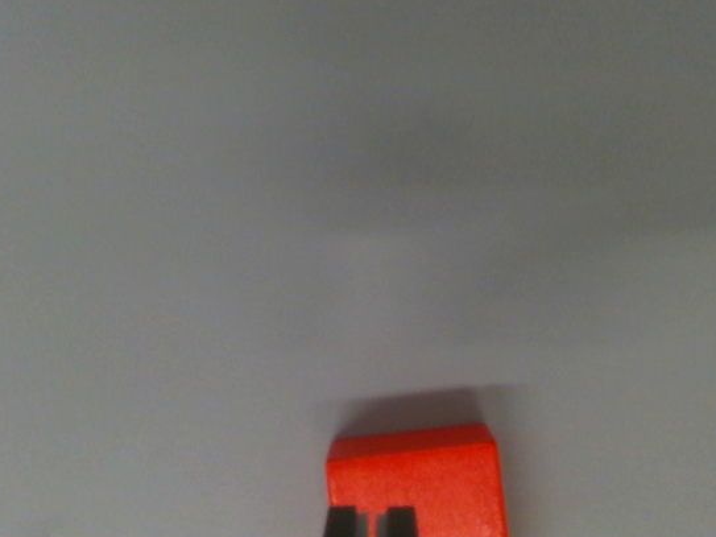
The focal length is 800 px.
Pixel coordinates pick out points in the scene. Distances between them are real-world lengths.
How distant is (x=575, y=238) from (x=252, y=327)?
0.094 metres

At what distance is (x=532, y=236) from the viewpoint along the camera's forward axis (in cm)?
22.3

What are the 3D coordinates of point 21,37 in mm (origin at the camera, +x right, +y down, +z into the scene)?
(-91, -63, 222)

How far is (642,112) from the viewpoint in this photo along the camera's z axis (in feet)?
0.724

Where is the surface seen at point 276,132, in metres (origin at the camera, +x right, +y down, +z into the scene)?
(-0.023, -0.038, 0.223)

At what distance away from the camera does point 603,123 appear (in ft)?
0.725

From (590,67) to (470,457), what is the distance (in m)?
0.110

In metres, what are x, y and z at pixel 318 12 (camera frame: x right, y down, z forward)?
(-0.011, -0.070, 0.220)

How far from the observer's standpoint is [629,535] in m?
0.228

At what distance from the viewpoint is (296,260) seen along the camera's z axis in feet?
0.738

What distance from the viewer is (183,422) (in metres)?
0.228

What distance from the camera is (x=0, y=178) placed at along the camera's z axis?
0.225m

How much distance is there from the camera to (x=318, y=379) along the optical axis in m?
0.227

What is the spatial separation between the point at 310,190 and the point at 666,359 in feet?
0.361

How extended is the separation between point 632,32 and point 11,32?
169mm

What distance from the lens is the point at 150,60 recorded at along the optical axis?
22.2 cm

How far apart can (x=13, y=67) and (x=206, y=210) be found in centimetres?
6.4

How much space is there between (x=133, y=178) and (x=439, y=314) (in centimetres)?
9.3
